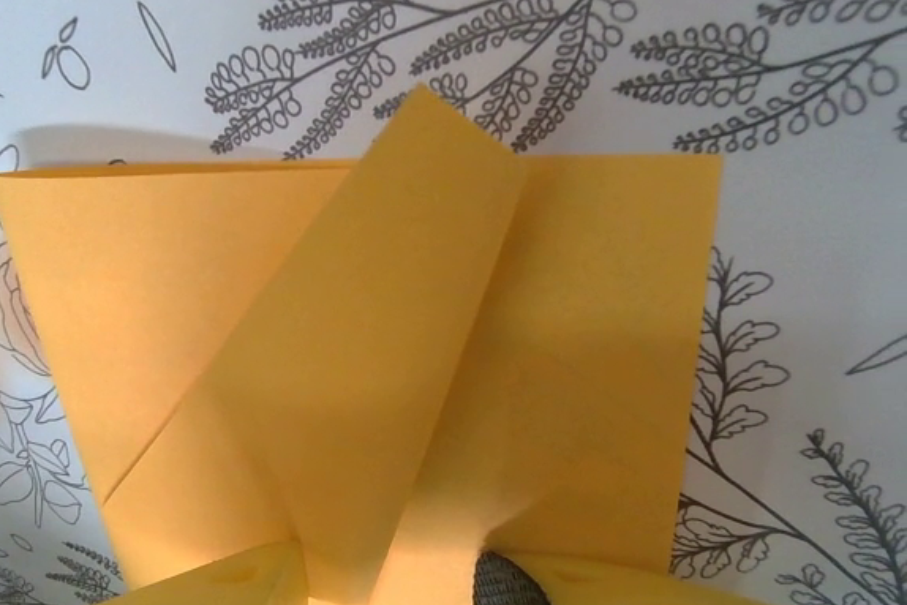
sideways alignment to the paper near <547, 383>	right by 0.6 inches
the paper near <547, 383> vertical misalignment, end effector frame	up by 1.4 inches
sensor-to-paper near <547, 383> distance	2.9 inches
